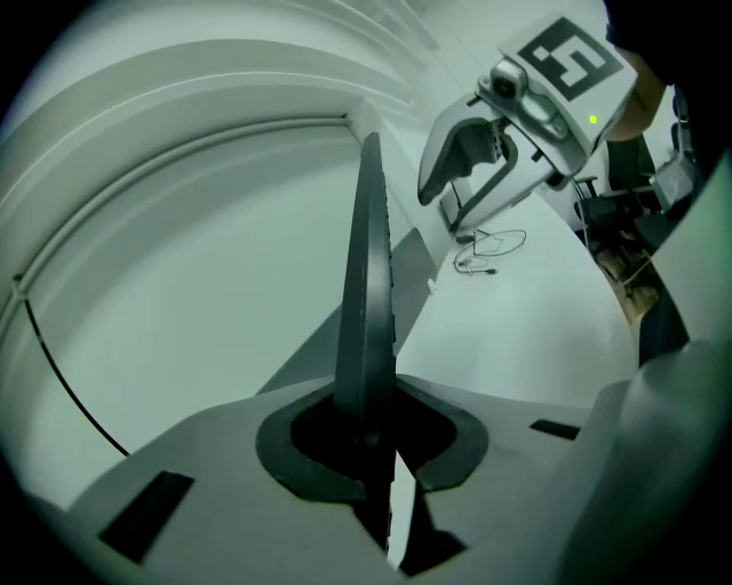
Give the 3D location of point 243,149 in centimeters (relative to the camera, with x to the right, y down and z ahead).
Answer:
(-48.6, -56.9, 48.2)

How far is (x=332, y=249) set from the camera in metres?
0.681

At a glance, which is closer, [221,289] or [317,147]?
[221,289]

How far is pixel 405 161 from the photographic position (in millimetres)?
850

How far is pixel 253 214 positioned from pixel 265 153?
1.009ft

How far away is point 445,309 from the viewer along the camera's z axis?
0.568 meters

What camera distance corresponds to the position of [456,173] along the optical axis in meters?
0.142

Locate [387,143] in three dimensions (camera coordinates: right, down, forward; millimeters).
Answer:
(128, -877, 830)

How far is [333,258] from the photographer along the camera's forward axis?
26.70 inches

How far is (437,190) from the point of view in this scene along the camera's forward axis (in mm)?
143

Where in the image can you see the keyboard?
(367, 287)

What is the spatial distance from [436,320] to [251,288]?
60.6 centimetres

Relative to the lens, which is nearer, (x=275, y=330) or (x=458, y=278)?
(x=275, y=330)

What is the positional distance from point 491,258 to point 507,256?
2.67 inches

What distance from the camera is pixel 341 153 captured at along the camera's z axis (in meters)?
0.794

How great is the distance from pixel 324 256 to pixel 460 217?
0.582 metres

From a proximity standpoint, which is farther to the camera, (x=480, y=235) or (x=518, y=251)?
(x=480, y=235)

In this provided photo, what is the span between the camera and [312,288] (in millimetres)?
609
